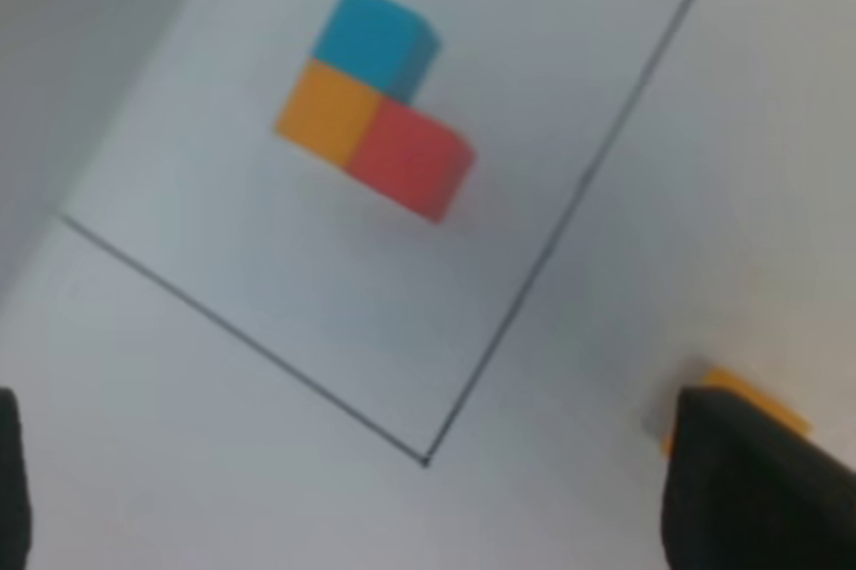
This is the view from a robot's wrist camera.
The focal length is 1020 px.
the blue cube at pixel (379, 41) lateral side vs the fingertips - right
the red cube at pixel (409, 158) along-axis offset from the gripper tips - 12.4 inches
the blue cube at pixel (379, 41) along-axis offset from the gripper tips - 13.6 inches
